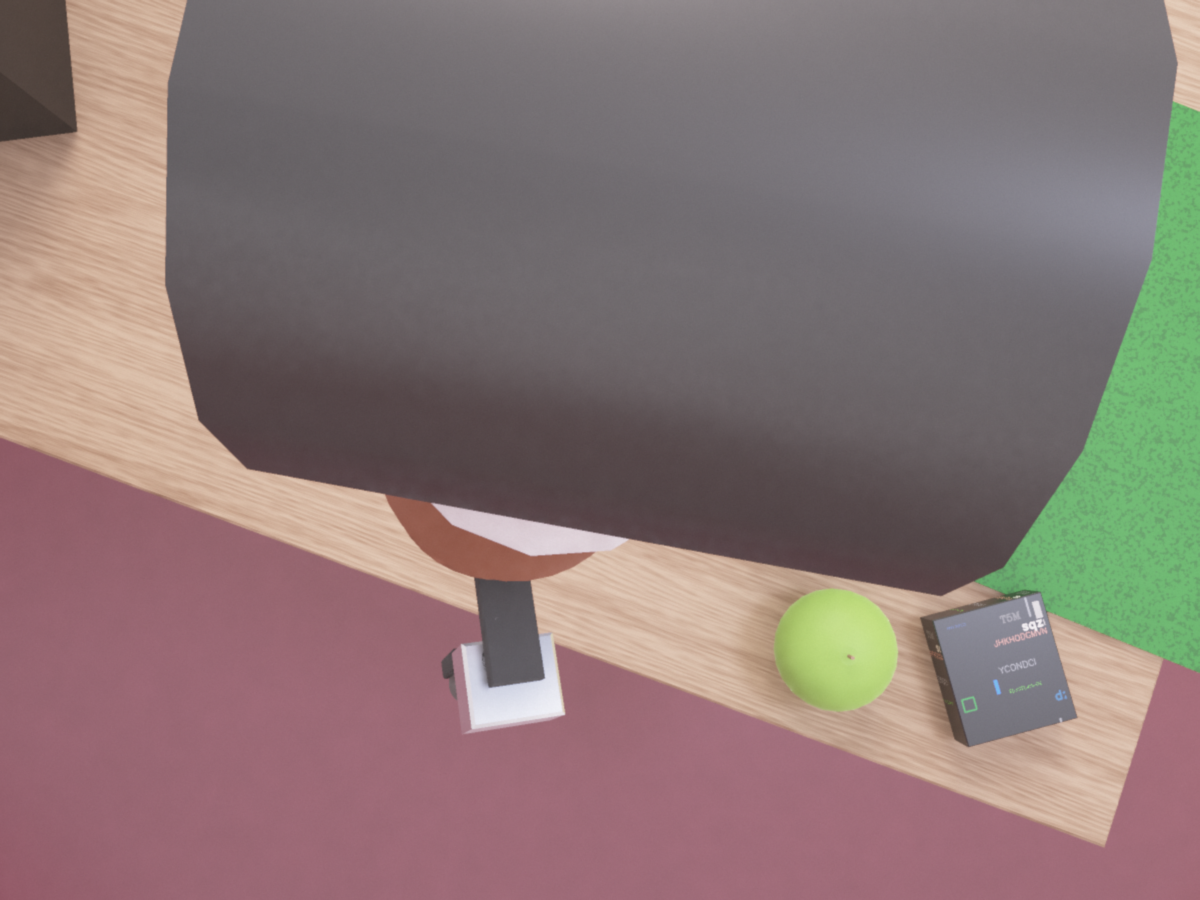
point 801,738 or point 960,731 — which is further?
point 801,738

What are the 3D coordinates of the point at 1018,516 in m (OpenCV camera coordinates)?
(0.055, 0.009, 0.130)

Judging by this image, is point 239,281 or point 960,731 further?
point 960,731

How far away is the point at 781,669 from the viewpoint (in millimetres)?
662

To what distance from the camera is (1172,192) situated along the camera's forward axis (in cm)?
73.4

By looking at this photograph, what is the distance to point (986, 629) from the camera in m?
0.680

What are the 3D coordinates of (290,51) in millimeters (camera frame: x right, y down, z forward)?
(-36, -46, 115)

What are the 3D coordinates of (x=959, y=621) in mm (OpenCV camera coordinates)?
(245, 117, 680)

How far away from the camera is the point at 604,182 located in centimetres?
11.4

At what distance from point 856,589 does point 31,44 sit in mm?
687

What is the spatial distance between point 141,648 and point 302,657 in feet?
0.860

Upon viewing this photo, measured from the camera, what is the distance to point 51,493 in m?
1.642

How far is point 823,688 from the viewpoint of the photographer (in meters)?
0.639

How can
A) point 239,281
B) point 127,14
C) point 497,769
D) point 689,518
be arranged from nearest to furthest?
point 239,281, point 689,518, point 127,14, point 497,769

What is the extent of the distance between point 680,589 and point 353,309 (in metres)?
0.607

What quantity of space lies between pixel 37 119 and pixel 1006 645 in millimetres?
771

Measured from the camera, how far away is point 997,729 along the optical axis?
67.4 centimetres

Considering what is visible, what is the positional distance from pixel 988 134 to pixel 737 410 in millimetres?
43

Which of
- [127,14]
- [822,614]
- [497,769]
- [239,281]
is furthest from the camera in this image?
[497,769]

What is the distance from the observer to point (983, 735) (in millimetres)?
674

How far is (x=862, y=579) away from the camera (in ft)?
0.520

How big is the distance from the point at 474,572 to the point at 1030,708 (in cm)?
55.1
